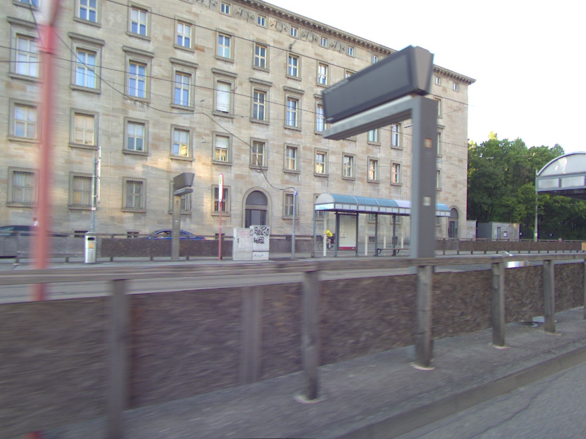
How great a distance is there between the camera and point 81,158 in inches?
956

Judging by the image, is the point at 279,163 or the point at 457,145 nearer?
the point at 279,163

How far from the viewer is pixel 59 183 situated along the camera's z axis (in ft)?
77.4

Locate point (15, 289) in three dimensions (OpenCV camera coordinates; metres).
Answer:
(-6.02, 1.47, 7.57)

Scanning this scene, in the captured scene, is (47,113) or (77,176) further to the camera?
(77,176)

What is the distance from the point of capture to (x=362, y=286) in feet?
32.4

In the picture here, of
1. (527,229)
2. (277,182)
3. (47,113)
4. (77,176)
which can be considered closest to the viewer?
(47,113)

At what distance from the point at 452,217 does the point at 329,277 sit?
3935cm

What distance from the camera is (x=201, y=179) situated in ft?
94.3

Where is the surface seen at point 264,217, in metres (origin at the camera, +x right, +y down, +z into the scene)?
(-2.55, -0.18, 32.12)

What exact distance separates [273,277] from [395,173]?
32831 millimetres

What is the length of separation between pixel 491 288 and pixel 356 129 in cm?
258

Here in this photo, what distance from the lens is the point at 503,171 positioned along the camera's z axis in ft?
183

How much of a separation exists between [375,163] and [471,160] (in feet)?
76.3

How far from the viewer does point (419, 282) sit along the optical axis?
3.65m

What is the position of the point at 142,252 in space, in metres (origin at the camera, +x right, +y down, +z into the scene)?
(-5.80, 1.21, 13.67)

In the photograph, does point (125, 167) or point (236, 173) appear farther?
point (236, 173)

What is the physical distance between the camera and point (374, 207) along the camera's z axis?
18.0m

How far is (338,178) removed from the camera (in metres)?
36.1

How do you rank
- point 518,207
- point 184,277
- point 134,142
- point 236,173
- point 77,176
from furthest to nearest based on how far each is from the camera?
point 518,207, point 236,173, point 134,142, point 77,176, point 184,277

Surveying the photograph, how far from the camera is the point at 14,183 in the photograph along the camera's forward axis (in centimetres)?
2247

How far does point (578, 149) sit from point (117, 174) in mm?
25779

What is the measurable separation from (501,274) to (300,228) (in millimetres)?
28990
